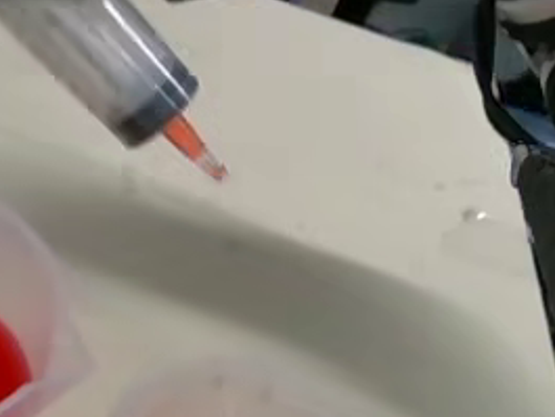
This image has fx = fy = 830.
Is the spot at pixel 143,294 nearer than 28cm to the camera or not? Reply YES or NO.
NO.
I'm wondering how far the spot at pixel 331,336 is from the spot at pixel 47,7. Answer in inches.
7.9in.
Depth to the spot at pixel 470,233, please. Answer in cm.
51.1cm.
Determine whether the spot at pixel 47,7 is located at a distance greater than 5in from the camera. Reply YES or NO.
YES.
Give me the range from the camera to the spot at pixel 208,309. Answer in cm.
37.9cm.
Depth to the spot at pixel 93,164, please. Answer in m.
0.440m.
